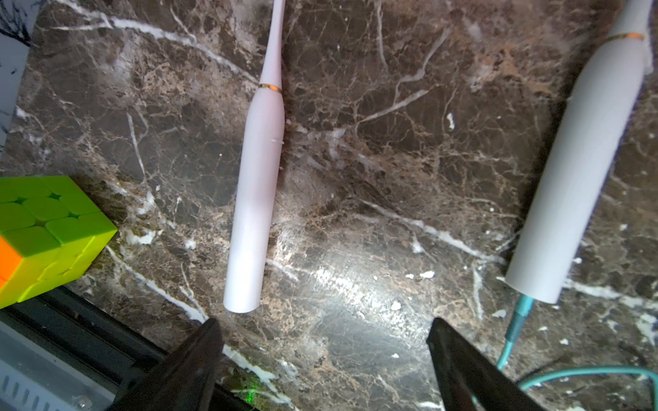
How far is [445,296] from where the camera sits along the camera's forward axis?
0.16m

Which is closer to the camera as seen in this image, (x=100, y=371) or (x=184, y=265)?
(x=184, y=265)

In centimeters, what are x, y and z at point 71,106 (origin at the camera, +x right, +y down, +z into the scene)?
(-18.5, -6.4, 16.9)

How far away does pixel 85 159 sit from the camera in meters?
0.17

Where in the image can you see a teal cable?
(514, 331)

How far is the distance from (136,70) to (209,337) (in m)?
0.17

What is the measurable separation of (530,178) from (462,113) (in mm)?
57

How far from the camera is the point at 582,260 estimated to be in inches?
5.73

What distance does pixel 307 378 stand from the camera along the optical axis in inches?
6.99

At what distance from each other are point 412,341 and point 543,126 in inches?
6.08

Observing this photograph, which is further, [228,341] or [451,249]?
[228,341]

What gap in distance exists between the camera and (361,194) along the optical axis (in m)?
0.15

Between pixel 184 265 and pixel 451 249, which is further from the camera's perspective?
pixel 184 265

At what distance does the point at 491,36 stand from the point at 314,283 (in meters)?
0.18

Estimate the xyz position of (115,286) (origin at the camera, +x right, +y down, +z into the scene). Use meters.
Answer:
(-0.167, 0.066, 0.185)

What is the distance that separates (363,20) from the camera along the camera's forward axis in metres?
0.14

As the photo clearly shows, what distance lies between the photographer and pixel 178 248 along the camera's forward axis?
0.573 feet

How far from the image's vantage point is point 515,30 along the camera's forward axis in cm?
13.3
